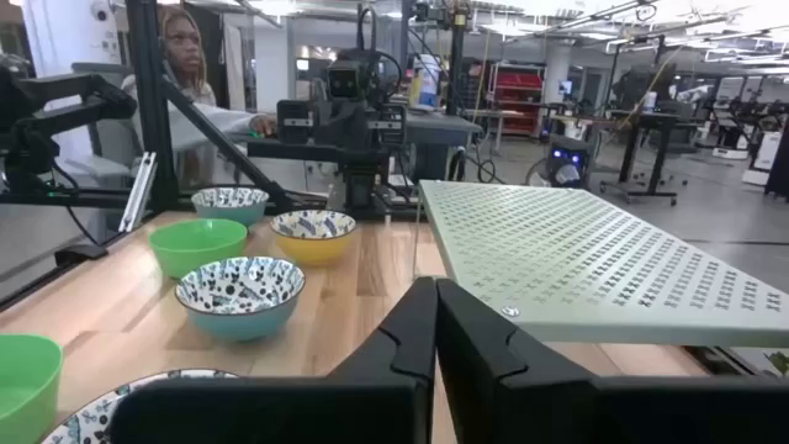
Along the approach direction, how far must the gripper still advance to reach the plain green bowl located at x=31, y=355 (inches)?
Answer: 6.1 inches
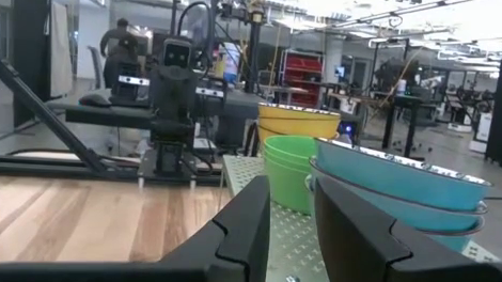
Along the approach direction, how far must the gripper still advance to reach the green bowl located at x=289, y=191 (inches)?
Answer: 7.8 inches
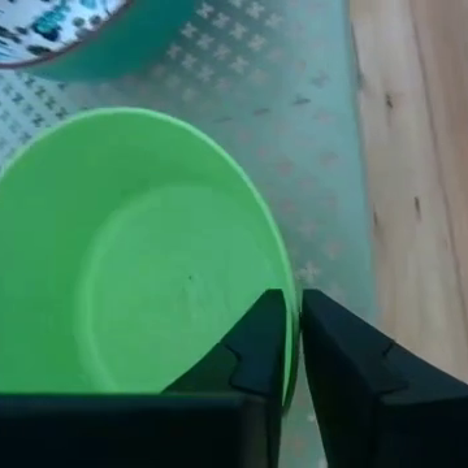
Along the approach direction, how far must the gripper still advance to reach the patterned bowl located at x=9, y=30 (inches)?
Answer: 4.0 inches
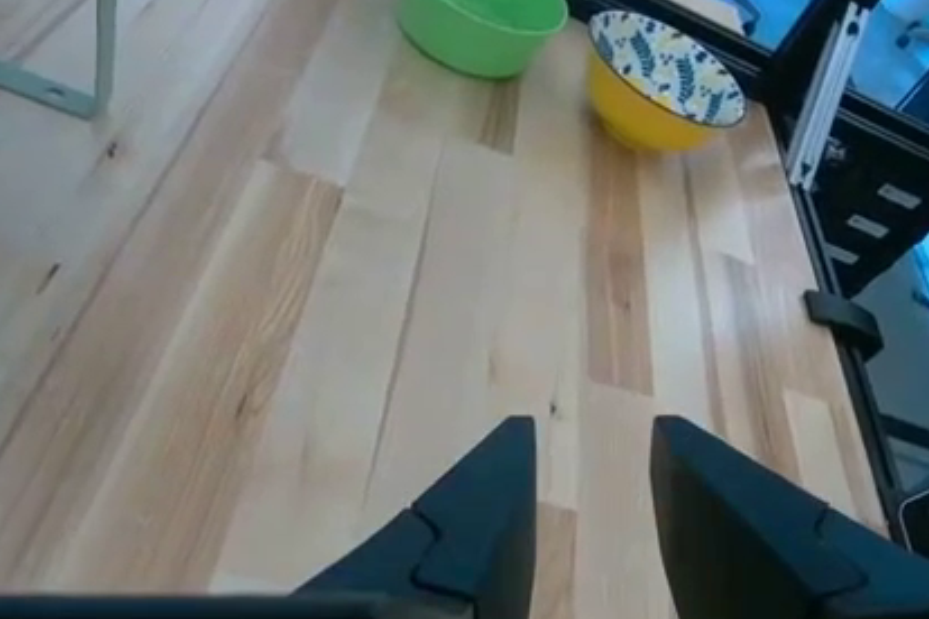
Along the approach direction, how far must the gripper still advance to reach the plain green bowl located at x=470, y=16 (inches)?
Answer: 15.2 inches
